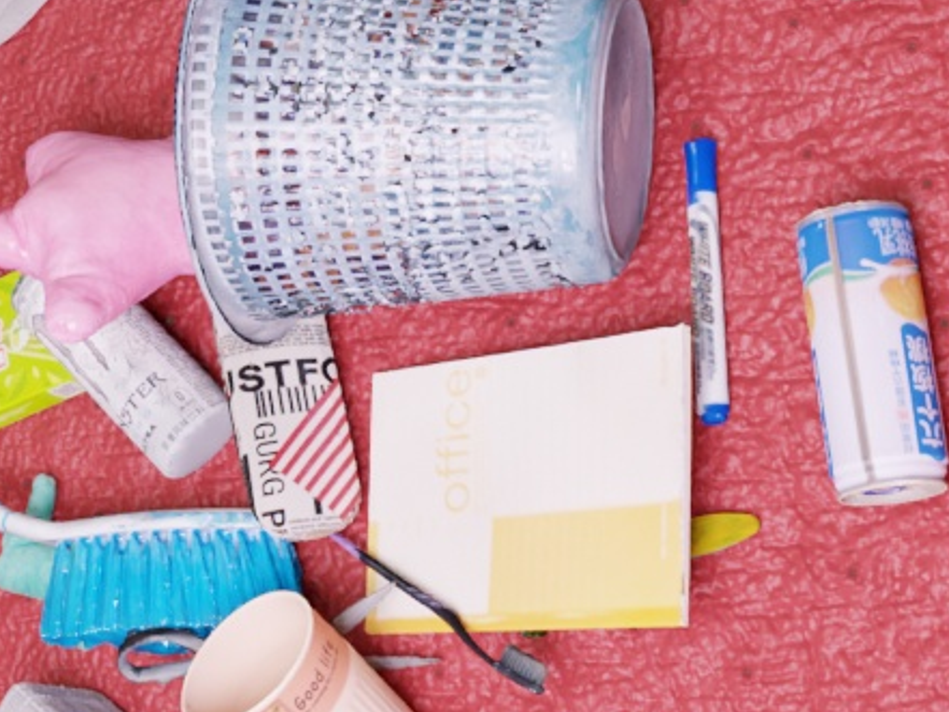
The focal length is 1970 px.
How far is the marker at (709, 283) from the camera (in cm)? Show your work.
Opposite edges: (700, 137), (713, 425)
Real size parallel to the image plane: about 14.4 cm
Size in pixels = sqrt((713 - 700)^2 + (425 - 137)^2) = 288 px
Distance from the camera = focal length * real size / size in pixels = 1970 * 14.4 / 288 = 98.5 cm
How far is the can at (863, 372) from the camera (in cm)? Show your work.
Opposite edges: (849, 203), (896, 505)
Real size parallel to the image plane: about 14.2 cm
Size in pixels = sqrt((896 - 849)^2 + (505 - 203)^2) = 306 px
Distance from the camera = focal length * real size / size in pixels = 1970 * 14.2 / 306 = 91.4 cm
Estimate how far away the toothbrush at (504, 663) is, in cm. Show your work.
Opposite edges: (332, 540), (546, 680)
Real size parallel to the image plane: about 13.2 cm
Size in pixels = sqrt((546 - 332)^2 + (680 - 540)^2) = 256 px
Distance from the camera = focal length * real size / size in pixels = 1970 * 13.2 / 256 = 101.6 cm
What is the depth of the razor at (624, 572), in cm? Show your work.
Opposite edges: (489, 542), (754, 534)
Real size parallel to the image plane: about 13.2 cm
Size in pixels = sqrt((754 - 489)^2 + (542 - 534)^2) = 265 px
Distance from the camera = focal length * real size / size in pixels = 1970 * 13.2 / 265 = 98.1 cm
